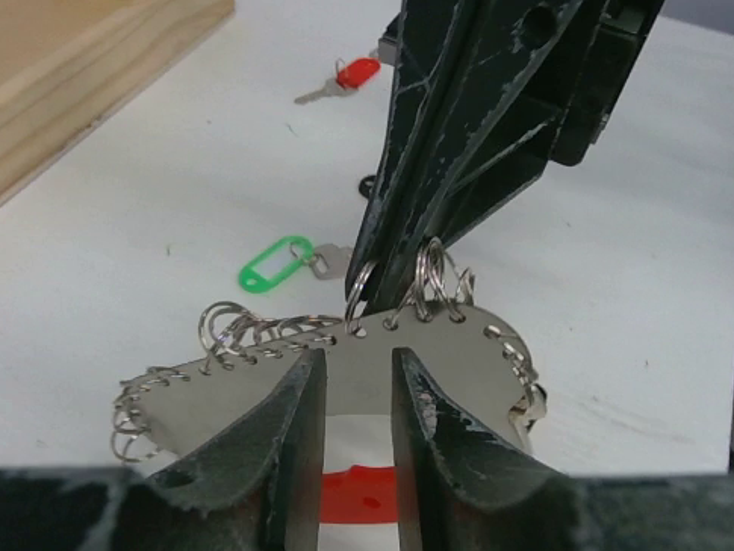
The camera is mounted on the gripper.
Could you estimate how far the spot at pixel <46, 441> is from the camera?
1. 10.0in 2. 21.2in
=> 1
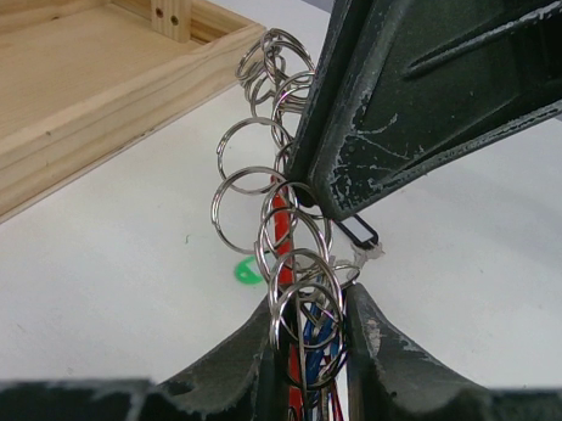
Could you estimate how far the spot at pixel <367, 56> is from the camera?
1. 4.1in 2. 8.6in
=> 1
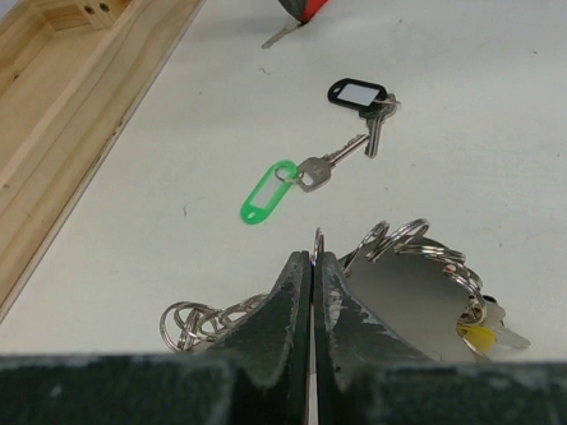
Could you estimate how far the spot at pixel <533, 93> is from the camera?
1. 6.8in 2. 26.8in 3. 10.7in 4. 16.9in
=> 3
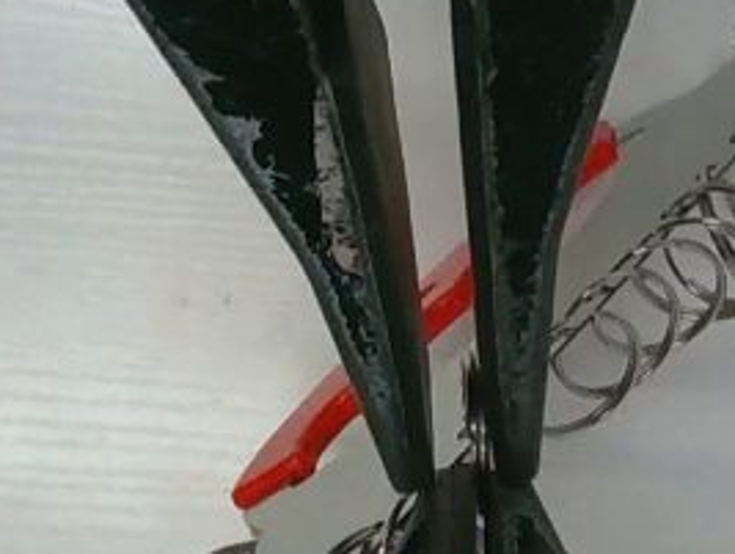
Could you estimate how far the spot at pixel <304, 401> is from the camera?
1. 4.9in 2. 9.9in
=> 2
